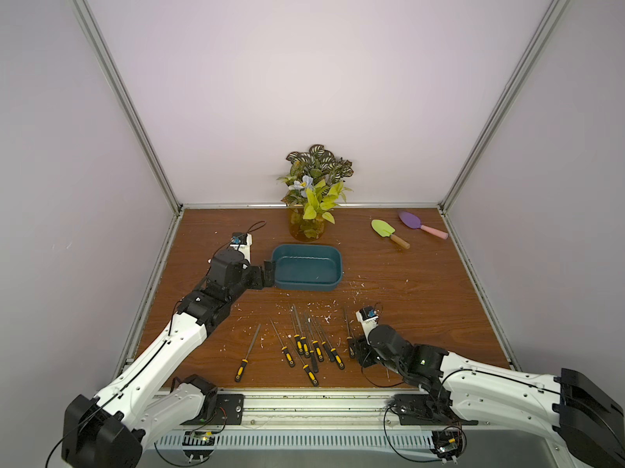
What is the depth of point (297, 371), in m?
0.82
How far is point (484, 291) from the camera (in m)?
1.03
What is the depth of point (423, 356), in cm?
61.3
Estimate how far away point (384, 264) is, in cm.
105.5
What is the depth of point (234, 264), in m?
0.58
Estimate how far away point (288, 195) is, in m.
1.02
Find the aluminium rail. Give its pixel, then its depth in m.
(268, 411), 0.769 m
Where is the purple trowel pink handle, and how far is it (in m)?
(411, 220), 1.188 m
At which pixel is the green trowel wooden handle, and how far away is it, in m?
(383, 229), 1.158 m
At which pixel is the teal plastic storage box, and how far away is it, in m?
(308, 268), 1.055 m
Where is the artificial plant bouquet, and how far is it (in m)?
(316, 177), 1.054 m
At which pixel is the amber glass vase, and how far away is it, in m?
(302, 229), 1.130 m
